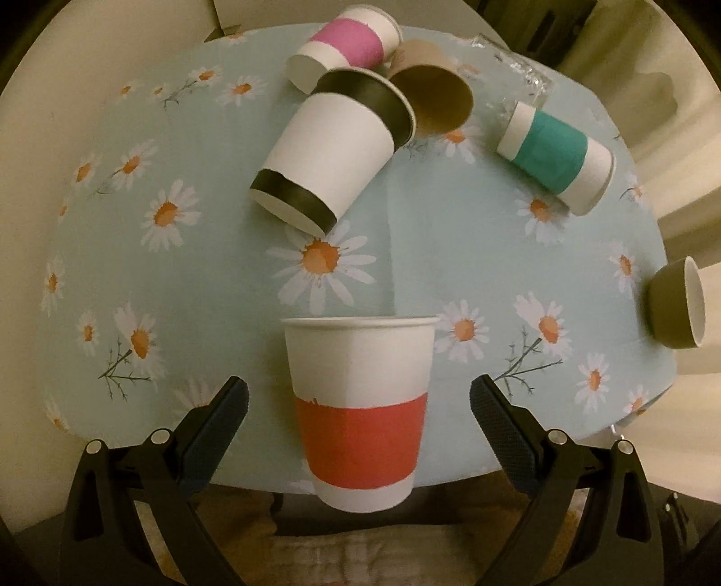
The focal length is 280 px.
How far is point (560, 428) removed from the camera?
164 mm

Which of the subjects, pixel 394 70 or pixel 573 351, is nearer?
pixel 394 70

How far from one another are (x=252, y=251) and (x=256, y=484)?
0.16 metres

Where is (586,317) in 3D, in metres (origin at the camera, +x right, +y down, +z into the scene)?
(0.189, 0.013, 0.181)

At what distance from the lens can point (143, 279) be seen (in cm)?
16.3

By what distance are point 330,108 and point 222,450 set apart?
165 millimetres

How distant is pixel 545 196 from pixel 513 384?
16.5 centimetres

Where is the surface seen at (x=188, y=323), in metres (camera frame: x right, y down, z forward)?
(-0.118, 0.015, 0.161)

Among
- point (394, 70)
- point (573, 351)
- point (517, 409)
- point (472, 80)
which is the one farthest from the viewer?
point (472, 80)

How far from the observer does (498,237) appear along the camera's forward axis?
0.18m

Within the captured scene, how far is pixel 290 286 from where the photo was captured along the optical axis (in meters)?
0.17

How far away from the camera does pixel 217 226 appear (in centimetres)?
17.3

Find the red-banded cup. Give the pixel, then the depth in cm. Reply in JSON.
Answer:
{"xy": [358, 413], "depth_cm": 9.8}

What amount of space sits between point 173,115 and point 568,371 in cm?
43.8

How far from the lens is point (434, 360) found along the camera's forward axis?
168 millimetres

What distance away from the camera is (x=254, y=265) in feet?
0.56

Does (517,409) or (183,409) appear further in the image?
(183,409)

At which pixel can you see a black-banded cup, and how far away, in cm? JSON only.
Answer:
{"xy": [333, 153], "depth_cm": 12.8}

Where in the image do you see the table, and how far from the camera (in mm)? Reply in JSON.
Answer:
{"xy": [473, 280], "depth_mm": 178}

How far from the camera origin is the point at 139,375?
15.2 cm
